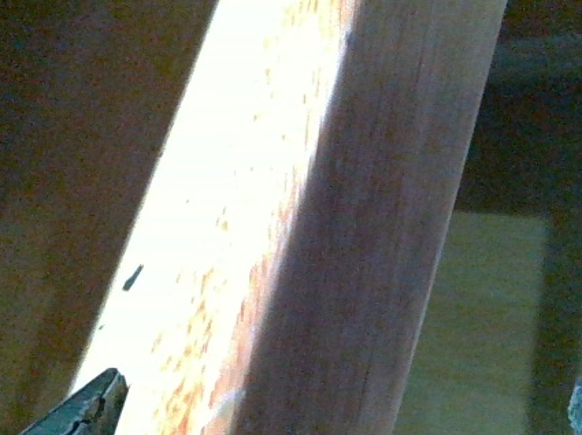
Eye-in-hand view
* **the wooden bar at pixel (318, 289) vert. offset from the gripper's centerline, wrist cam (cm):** up 2.8
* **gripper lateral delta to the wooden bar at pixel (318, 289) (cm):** left 0.7
